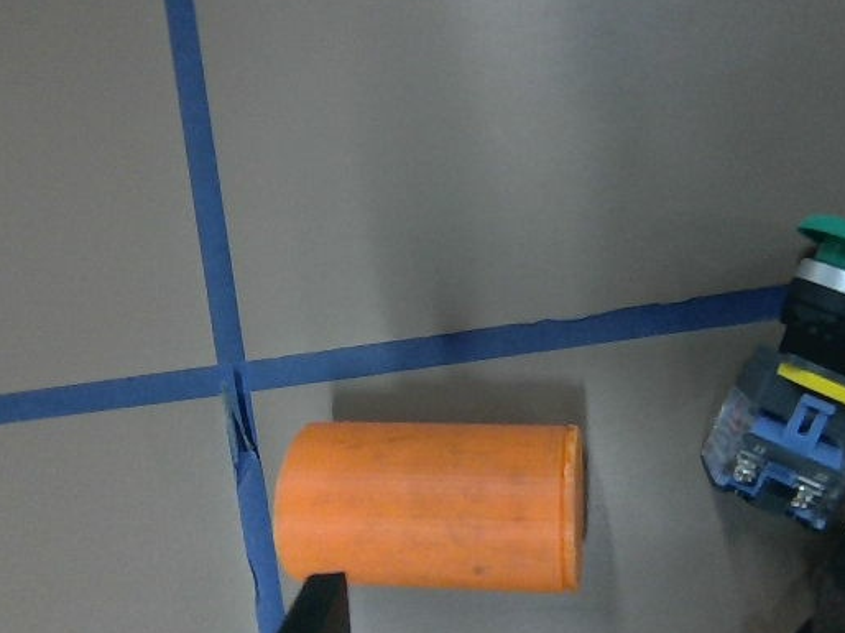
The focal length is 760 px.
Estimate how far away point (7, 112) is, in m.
0.258
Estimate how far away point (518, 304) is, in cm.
23.8
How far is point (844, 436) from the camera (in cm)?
19.4
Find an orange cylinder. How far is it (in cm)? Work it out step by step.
Position in the image: (388, 503)
Opposite edges: (428, 585), (431, 424)
Size in pixels = sqrt((431 - 428)**2 + (585 - 424)**2) = 161 px
Physical size ~ 4.3 cm
Distance from the camera = focal length * physical size / size in pixels = 760 * 4.3 / 161 = 20.3 cm
